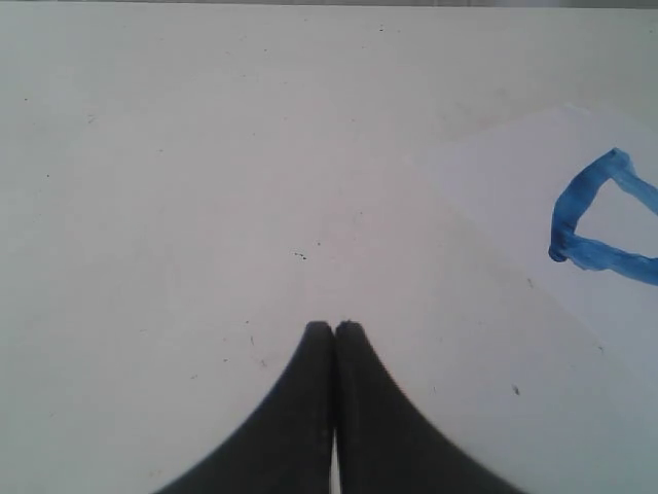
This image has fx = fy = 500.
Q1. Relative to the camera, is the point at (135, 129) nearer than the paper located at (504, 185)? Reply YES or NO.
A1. NO

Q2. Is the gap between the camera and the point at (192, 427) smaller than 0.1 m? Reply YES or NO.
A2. NO

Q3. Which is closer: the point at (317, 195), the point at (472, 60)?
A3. the point at (317, 195)

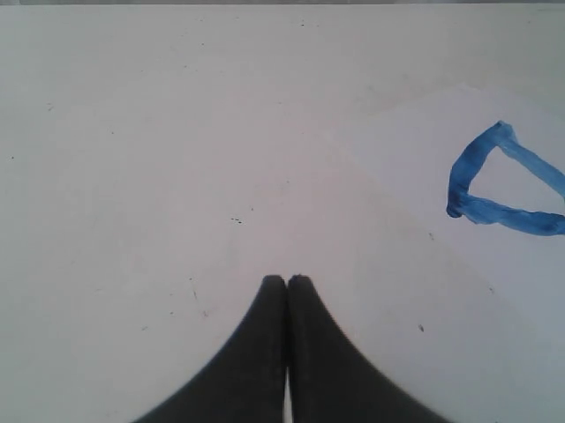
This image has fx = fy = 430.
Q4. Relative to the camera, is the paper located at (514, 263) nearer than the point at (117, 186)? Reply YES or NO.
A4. YES

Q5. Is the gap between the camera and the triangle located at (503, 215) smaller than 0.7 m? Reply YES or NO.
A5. YES

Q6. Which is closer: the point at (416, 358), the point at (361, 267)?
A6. the point at (416, 358)

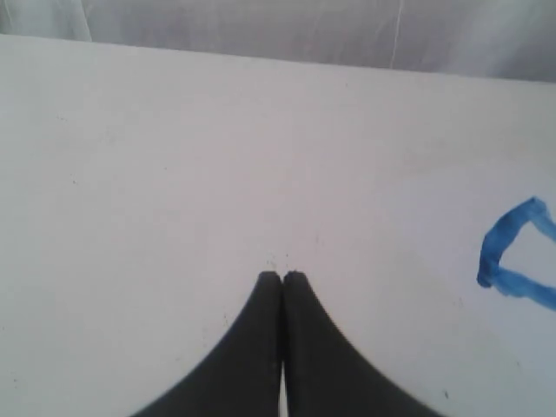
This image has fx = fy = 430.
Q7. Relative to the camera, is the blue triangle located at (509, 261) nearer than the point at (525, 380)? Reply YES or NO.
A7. NO

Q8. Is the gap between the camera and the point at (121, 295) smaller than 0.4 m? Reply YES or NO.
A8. YES

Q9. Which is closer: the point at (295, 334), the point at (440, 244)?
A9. the point at (295, 334)

